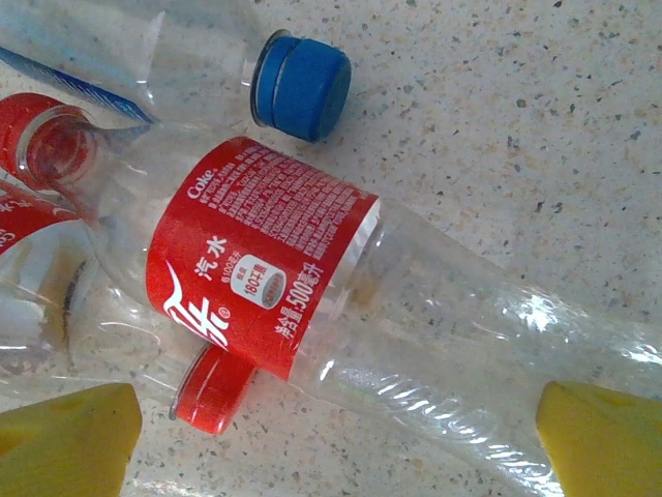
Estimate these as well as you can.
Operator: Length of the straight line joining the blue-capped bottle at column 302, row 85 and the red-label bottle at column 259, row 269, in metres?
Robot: About 0.060 m.
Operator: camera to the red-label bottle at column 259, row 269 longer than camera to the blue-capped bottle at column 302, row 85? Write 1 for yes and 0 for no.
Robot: 0
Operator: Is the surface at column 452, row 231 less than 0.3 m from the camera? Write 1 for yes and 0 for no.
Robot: 1
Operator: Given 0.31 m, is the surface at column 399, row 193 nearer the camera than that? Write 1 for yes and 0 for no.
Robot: 1
